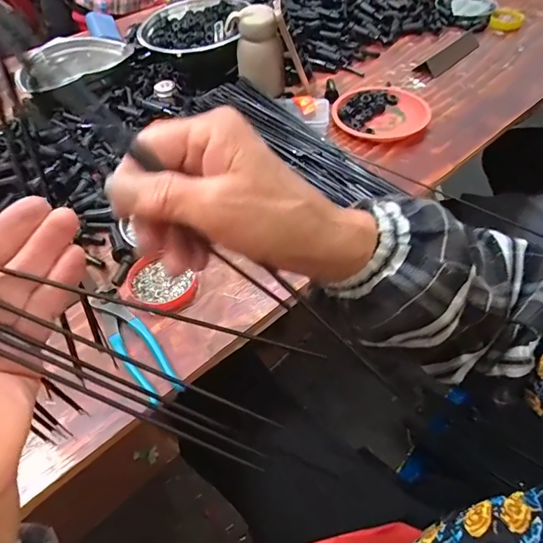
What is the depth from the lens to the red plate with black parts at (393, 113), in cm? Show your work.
Edges: (331, 114), (431, 114)
Physical span across the view ≈ 16.6 cm
Span in the image = 431 − 331 = 100 px
Focal length ≈ 430 px
Distance from the camera = focal length × physical span ÷ span in the image = 430 × 16.6 ÷ 100 = 71.4 cm
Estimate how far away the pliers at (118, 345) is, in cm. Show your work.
Edges: (90, 298), (156, 393)
Physical span across the view ≈ 12.5 cm
Span in the image = √((156 − 90)² + (393 − 298)²) = 116 px
Distance from the camera = focal length × physical span ÷ span in the image = 430 × 12.5 ÷ 116 = 46.3 cm
